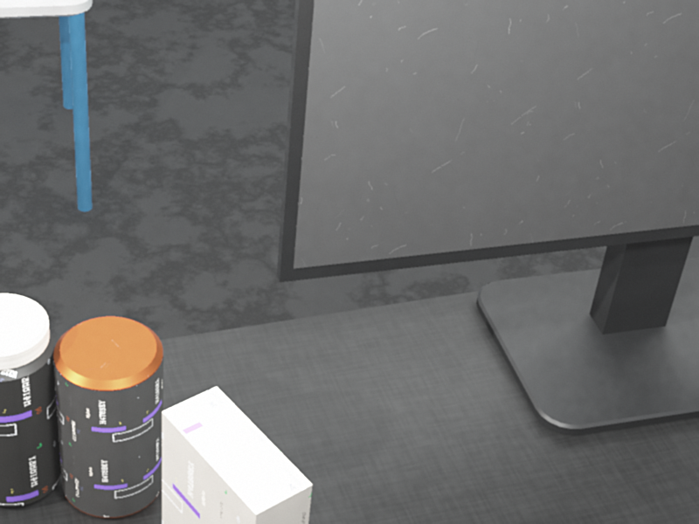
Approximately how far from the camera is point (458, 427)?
37.65 inches

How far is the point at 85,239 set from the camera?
2.551m

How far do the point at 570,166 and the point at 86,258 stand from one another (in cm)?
172.9

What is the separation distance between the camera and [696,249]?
8.856ft

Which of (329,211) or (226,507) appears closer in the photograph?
(226,507)

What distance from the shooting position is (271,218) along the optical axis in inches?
104.55

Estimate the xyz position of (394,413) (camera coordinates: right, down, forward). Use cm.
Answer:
(3.2, 10.9, 96.2)

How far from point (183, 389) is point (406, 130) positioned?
0.859 ft

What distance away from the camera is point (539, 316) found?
1047 millimetres

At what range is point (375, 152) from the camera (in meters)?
0.851

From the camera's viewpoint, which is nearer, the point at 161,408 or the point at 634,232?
the point at 161,408

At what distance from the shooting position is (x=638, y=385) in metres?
0.993

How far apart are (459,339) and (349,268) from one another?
0.160 meters

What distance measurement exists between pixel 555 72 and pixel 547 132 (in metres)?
0.045

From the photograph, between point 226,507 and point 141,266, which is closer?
point 226,507

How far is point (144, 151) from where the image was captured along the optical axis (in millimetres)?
2803

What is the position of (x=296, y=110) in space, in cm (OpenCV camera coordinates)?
(-3.2, -9.3, 81.5)
